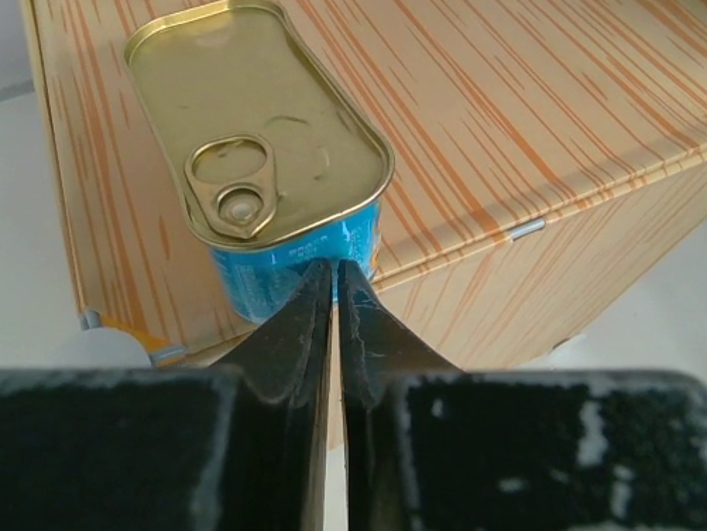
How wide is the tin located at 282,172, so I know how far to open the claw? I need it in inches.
around 2.0 inches
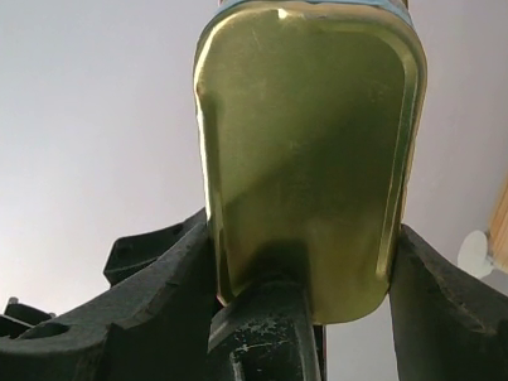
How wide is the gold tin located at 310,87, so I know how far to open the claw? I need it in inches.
around 2.0 inches
